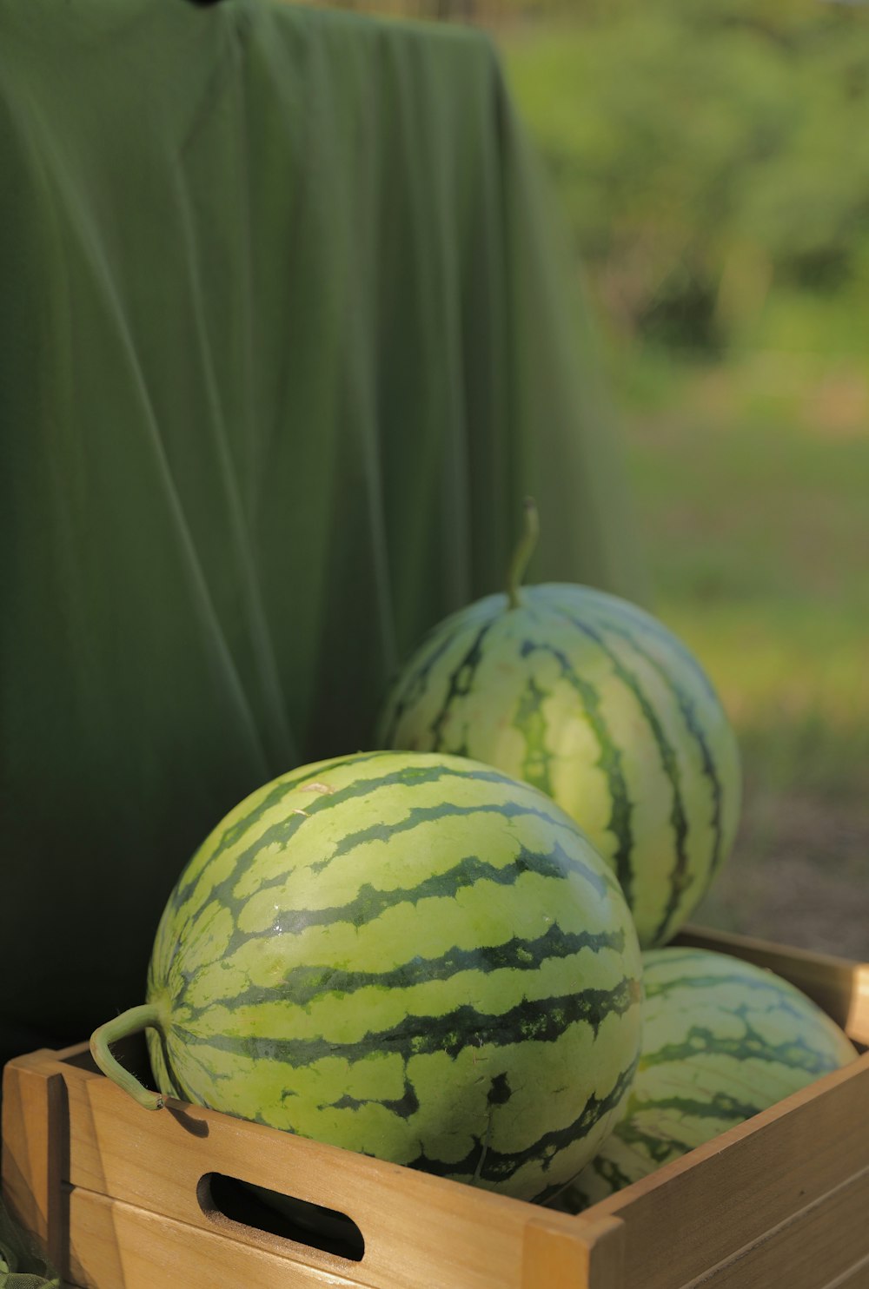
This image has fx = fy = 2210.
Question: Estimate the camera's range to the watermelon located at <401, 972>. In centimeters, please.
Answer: 100.7 cm

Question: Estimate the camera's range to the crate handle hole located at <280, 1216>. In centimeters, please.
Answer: 107.5 cm

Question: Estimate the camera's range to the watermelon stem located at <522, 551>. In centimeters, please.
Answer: 130.8 cm

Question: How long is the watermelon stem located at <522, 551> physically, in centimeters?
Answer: 6.7 cm

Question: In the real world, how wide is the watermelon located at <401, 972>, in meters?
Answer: 0.226 m

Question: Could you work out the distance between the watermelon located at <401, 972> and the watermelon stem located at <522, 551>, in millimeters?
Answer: 370 mm

